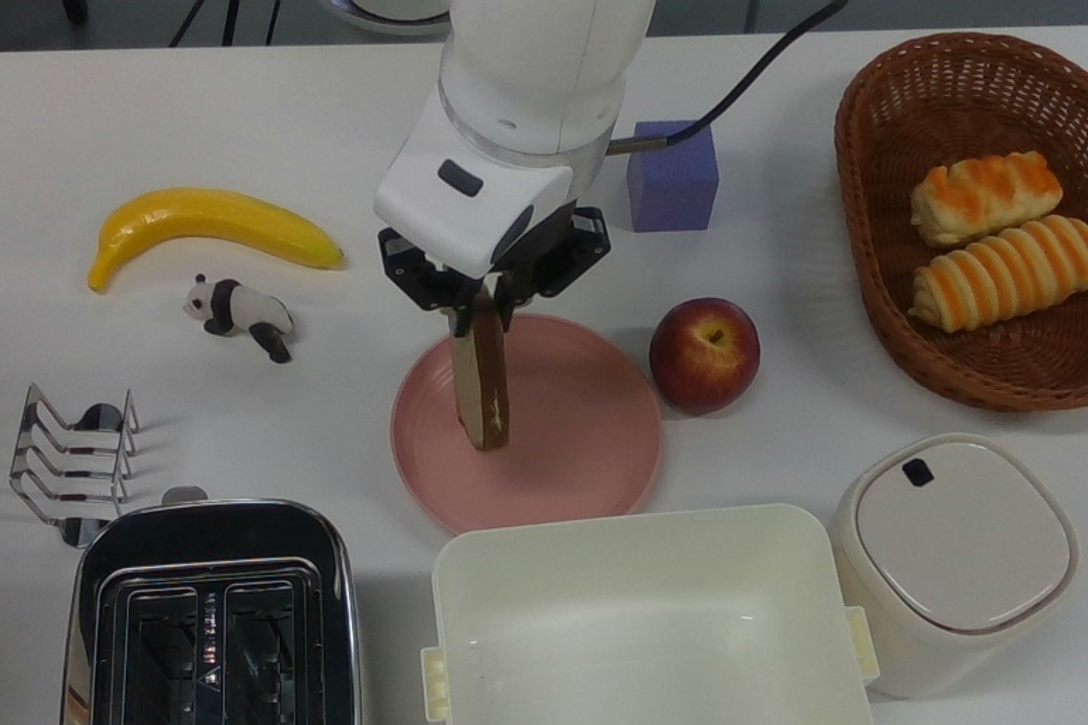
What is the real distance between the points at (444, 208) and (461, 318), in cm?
19.4
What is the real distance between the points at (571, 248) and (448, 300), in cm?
8.2
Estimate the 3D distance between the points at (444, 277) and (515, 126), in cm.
19.5
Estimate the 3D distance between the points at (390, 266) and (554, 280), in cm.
10.6
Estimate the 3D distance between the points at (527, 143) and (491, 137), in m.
0.017
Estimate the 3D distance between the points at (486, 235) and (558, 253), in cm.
17.3
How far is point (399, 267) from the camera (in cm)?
70.3
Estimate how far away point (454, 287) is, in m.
0.744
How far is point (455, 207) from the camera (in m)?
0.583
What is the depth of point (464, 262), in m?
0.588
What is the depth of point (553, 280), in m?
0.752
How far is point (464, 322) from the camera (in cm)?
78.1
